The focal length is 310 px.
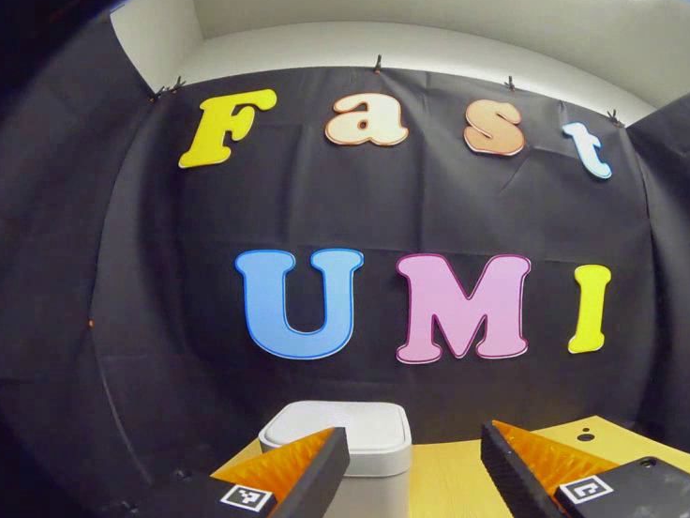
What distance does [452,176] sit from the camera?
75.4 cm

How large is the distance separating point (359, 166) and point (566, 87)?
1.043 meters

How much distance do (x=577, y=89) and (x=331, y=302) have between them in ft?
4.649

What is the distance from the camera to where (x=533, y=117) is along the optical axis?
0.765 meters

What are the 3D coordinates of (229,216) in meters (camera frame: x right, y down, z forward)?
(-0.338, -0.141, 0.816)

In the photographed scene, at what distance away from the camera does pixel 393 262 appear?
0.750 metres

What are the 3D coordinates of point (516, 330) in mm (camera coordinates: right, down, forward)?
(444, 213, 672)

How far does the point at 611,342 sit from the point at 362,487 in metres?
0.865

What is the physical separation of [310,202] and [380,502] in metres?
0.758

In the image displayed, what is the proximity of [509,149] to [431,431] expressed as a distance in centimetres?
98.8

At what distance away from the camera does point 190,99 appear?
93.1 centimetres

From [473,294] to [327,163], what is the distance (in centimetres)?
56.4

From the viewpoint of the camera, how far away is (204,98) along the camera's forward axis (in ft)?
3.013

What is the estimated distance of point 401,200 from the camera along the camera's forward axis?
0.766 m

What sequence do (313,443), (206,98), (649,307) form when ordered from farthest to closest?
(206,98) > (649,307) > (313,443)

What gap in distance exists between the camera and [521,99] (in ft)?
2.571

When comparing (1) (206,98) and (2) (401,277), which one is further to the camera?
(1) (206,98)

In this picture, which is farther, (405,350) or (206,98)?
(206,98)

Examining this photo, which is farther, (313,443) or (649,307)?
(649,307)

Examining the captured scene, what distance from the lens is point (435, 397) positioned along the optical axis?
695mm

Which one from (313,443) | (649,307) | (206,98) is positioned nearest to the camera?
(313,443)

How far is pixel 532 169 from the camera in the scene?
732 millimetres

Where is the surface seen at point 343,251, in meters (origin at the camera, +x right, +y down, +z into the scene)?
(-0.004, -0.023, 0.755)
